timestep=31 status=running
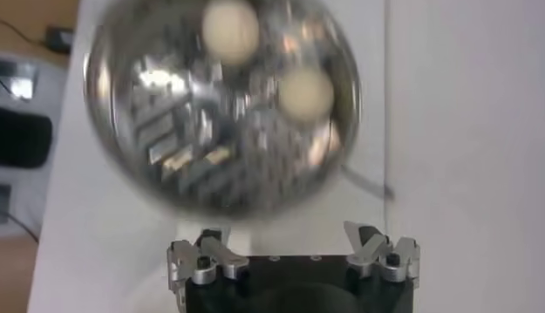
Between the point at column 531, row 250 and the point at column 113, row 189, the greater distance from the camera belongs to the point at column 531, row 250.
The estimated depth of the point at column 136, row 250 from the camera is 45.9cm.
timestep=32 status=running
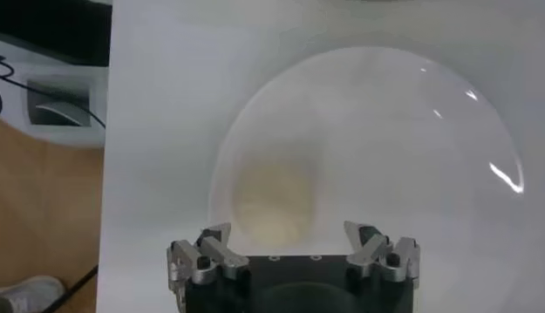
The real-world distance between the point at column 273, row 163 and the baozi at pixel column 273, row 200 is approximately 3.8cm.
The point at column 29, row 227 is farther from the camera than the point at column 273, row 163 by 69.2cm.
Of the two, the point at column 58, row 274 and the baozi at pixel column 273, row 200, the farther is the point at column 58, row 274.
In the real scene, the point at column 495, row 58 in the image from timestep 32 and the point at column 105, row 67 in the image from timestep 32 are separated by 84.5cm, point to point.
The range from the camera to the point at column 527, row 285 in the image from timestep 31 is 61.4cm.
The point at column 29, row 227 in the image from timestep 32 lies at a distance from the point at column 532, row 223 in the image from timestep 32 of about 132.1cm.
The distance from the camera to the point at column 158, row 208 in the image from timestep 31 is 47.6cm.
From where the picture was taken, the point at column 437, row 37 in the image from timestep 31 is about 65.2cm away.
